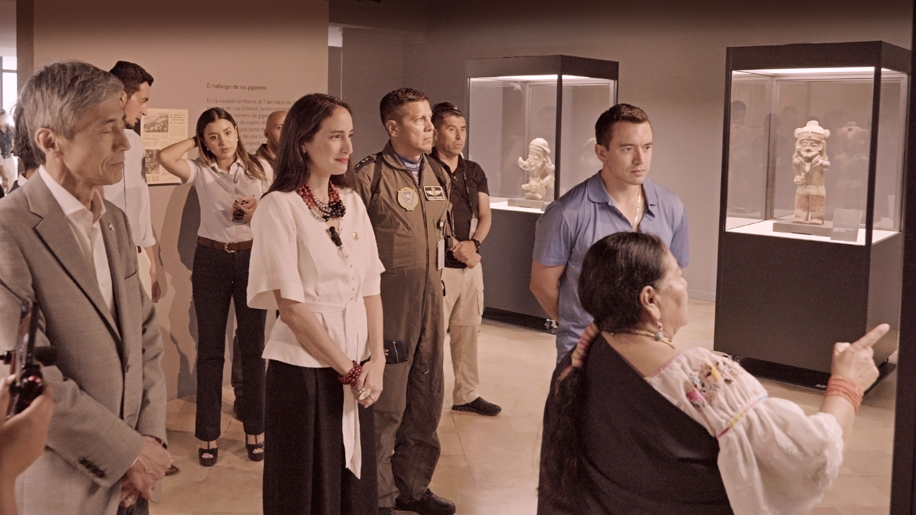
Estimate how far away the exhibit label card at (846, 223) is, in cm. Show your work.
Edges: (849, 209), (843, 240)
True size ≈ 19.5 cm
Size in the image = √((849 - 843)² + (240 - 209)²) = 32 px
Focal length ≈ 840 px
Depth = focal length × true size / size in the image = 840 × 19.5 / 32 = 511.9 cm
